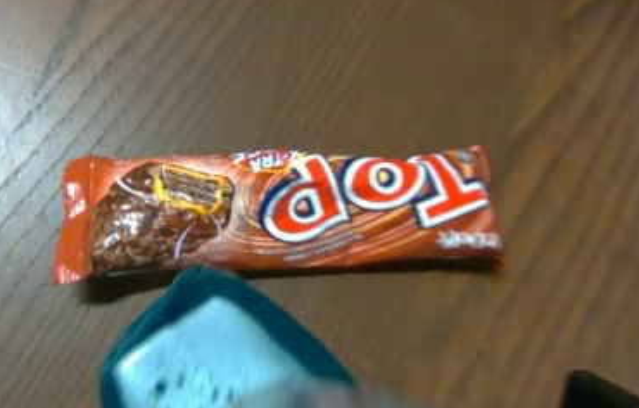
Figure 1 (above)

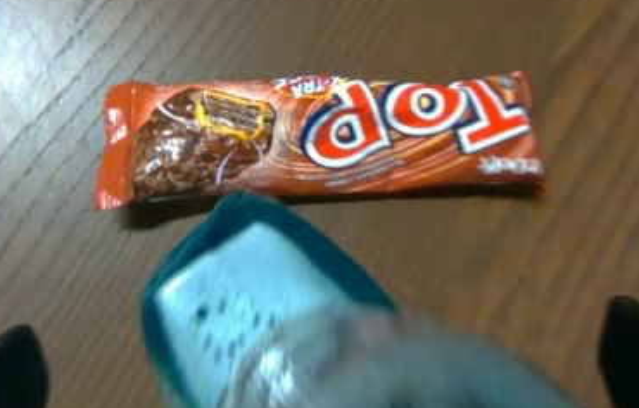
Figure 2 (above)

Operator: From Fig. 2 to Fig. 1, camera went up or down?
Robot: up
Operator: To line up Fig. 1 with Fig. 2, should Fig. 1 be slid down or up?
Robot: up
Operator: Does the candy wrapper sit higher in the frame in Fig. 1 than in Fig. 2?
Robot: no
